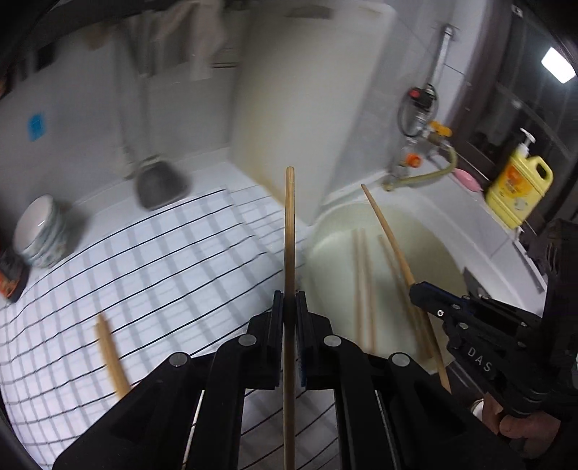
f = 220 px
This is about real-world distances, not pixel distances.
measured distance pixel x=191, y=165 to pixel x=409, y=169:
20.6 inches
pixel x=466, y=169 observed depth:
18.6 inches
pixel x=409, y=169 z-depth:
18.8 inches
pixel x=191, y=165 camera depth:
17.5 inches
pixel x=241, y=179 depth from viewpoint:
18.5 inches
camera range to pixel x=374, y=349:
10.0 inches
Euclidean distance pixel x=241, y=179 to pixel x=453, y=217:
21.8 inches
